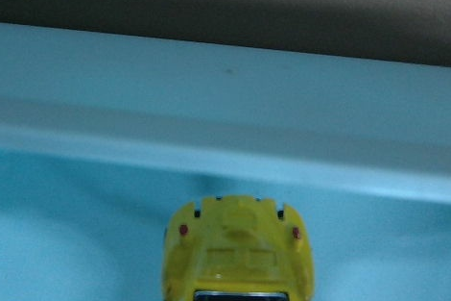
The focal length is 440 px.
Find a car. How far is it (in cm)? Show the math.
Position in the image: (237, 263)
Edges: (163, 260), (312, 260)
Size in the image = 312 - 163 = 149 px
Real size ≈ 4.5 cm
Depth = focal length × real size / size in the image = 440 × 4.5 / 149 = 13.3 cm
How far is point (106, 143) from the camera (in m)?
0.069
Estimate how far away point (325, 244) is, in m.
0.187
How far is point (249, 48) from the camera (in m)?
0.160
